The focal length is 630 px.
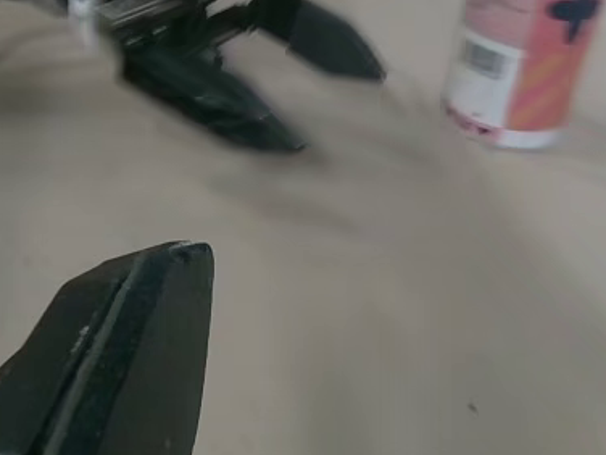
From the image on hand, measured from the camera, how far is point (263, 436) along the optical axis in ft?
0.611

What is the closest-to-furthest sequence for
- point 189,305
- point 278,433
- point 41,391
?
point 41,391
point 189,305
point 278,433

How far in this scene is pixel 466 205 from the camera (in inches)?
10.93

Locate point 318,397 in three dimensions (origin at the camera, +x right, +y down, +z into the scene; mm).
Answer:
(5, 52, 198)

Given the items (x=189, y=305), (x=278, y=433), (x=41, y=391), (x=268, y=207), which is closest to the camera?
(x=41, y=391)

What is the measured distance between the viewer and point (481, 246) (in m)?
0.257

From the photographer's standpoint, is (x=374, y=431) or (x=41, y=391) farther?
(x=374, y=431)

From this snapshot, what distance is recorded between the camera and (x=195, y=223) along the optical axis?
0.258 metres

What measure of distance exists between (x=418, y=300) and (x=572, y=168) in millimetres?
134

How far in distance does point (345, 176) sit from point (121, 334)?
0.740 ft

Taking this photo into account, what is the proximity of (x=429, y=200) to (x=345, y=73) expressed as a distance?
0.076 metres

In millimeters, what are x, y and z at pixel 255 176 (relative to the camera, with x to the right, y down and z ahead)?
(-20, -23, 283)

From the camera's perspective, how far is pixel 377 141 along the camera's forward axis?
0.314 metres

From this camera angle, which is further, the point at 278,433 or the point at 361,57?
the point at 361,57

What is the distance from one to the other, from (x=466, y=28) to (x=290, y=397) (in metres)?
0.193

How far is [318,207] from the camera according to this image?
0.269m

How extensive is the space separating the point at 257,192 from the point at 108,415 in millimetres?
214

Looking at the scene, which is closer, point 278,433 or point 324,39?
point 278,433

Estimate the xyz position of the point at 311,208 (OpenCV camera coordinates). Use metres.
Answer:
(0.004, -0.008, 0.269)

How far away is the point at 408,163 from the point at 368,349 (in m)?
0.117

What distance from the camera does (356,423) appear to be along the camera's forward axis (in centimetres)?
19.1

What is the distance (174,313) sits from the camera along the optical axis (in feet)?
0.270

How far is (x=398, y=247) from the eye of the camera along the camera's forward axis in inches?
9.96
